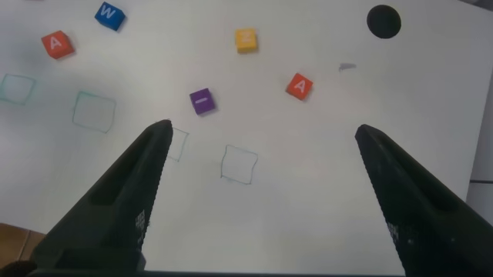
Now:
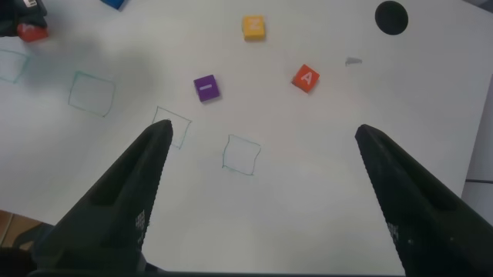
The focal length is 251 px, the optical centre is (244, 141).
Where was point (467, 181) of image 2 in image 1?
[471, 181]
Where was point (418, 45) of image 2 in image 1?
[413, 46]
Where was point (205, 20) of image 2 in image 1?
[199, 35]
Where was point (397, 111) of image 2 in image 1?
[395, 114]
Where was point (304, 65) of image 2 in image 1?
[297, 74]
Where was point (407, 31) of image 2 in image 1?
[400, 34]
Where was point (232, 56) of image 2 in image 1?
[226, 69]
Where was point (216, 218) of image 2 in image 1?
[216, 228]
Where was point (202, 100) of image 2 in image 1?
[198, 113]
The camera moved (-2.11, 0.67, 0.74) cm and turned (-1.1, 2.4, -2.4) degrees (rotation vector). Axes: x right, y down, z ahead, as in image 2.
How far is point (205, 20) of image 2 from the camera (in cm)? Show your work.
Same point in image 1: (199, 35)
Lens distortion: small
Without the rotation = (199, 35) rotated by (1.1, -2.4, 2.4) degrees = (192, 26)
Shift in x = 192 - 205 = -13 px
Pixels from centre = 192 - 244 = -52 px
Depth = (focal length * move right - pixels from centre * move ahead) / shift = (251 * (-2.11) - (-52) * 0.74) / (-13) = (-529.61 - (-38.48)) / (-13) = -491.13 / (-13) = 37.8 cm
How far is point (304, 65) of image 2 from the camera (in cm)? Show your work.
Same point in image 1: (297, 74)
Lens distortion: small
Without the rotation = (297, 74) rotated by (1.1, -2.4, 2.4) degrees = (289, 71)
Shift in x = 289 - 304 = -15 px
Pixels from centre = 289 - 244 = 45 px
Depth = (focal length * move right - pixels from centre * move ahead) / shift = (251 * (-2.11) - 45 * 0.74) / (-15) = (-529.61 - 33.3) / (-15) = -562.91 / (-15) = 37.5 cm
